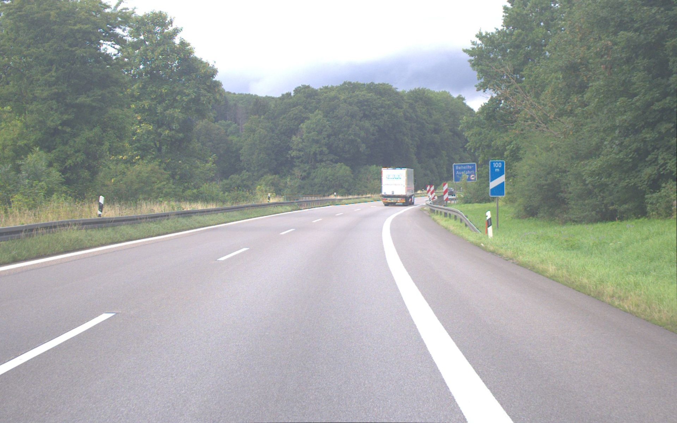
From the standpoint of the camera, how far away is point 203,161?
7653 centimetres

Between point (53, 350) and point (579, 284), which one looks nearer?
point (53, 350)

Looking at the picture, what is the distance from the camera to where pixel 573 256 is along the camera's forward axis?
24.3 meters

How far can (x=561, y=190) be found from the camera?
161 ft

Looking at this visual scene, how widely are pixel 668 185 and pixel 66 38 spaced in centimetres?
2267

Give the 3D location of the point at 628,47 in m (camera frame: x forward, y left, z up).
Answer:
(36.70, -8.86, 4.83)

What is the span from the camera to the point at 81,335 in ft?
41.9

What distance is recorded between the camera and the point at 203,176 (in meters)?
73.0

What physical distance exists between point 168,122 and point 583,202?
36.4 m

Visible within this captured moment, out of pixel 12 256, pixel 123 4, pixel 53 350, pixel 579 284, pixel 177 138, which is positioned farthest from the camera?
pixel 177 138

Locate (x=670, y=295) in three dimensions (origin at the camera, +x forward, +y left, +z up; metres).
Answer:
(16.03, -4.44, -1.17)

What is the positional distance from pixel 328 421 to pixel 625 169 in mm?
34119

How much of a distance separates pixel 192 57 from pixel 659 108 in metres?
42.9

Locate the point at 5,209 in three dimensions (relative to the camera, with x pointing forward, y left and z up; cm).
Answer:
(3300, 905, -8)

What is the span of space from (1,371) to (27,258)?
52.8 feet

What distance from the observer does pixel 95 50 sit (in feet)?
150

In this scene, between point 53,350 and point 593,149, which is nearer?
point 53,350

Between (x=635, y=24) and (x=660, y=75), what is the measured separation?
6.82 ft

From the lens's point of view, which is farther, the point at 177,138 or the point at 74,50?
the point at 177,138

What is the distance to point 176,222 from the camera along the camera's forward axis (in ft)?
150

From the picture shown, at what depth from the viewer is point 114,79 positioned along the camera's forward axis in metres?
47.8

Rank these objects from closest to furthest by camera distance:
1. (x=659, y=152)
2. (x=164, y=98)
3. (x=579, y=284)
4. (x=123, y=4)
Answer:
(x=579, y=284) < (x=659, y=152) < (x=123, y=4) < (x=164, y=98)

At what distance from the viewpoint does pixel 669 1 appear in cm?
3695
